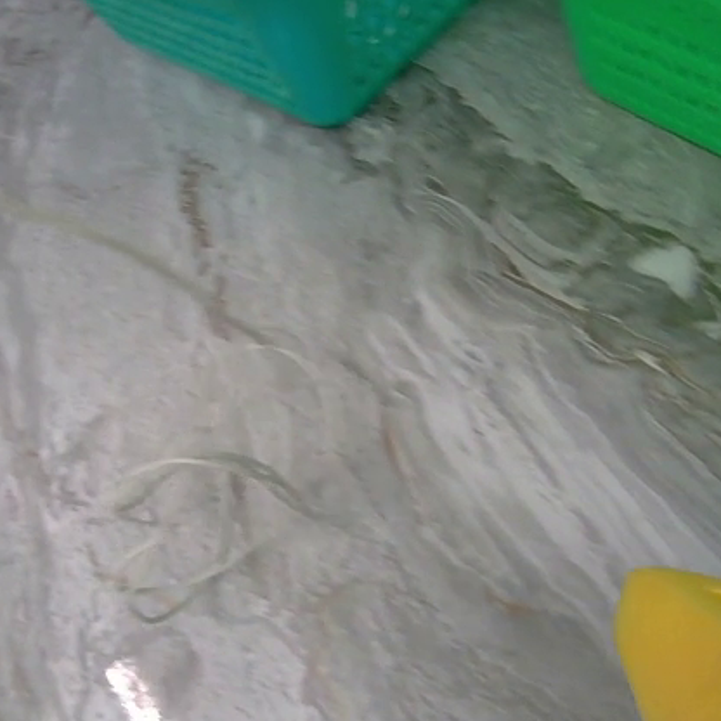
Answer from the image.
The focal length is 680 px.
On which side of the gripper's jaws does the green basket seen at (699, 30) appear in the photo, left or right? Format: JSON Answer: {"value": "right"}
The teal basket seen at (305, 21): which way does the green basket seen at (699, 30) have to move to get there, right or left? Format: JSON Answer: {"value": "left"}
In the image, which vertical direction moves the gripper toward the green basket seen at (699, 30)? Format: JSON Answer: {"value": "up"}
